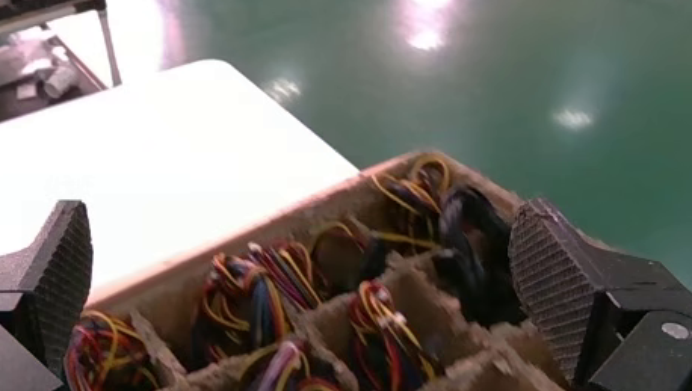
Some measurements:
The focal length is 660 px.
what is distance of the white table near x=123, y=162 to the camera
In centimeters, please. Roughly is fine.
99 cm

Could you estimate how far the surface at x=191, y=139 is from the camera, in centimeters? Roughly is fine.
105 cm

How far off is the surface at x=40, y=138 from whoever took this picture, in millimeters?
1037 mm

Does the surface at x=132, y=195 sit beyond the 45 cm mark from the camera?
yes

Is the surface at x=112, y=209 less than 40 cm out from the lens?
no

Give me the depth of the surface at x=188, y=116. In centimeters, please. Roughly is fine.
110 cm

